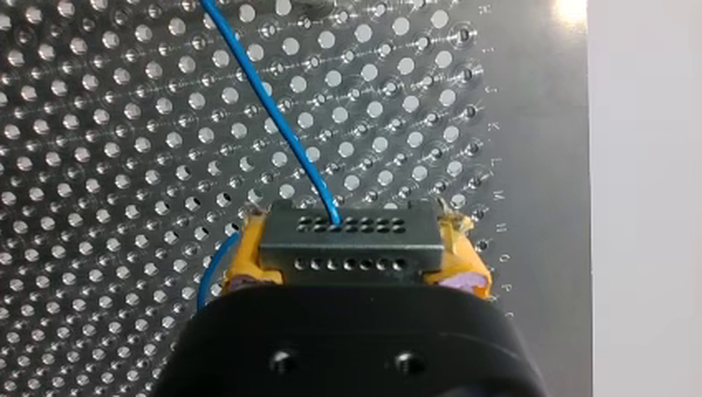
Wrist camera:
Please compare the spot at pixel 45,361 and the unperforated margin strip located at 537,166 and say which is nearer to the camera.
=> the unperforated margin strip located at 537,166
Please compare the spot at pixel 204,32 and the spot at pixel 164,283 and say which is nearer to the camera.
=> the spot at pixel 204,32
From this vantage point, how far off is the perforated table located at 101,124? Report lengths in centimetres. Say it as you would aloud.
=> thirty-three centimetres
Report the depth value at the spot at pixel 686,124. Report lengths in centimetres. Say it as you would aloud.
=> thirty-one centimetres
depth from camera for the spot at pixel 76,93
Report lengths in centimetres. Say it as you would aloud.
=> thirty-two centimetres
